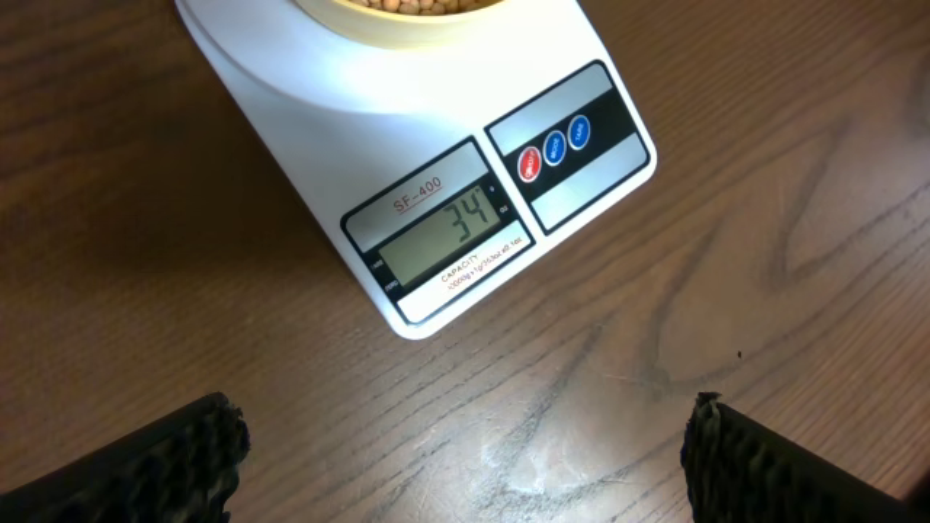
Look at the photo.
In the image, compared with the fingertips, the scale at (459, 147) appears higher.
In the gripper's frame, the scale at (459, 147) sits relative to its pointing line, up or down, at 28mm up.
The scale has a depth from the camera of 197mm.
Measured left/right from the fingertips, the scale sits 3mm to the left.
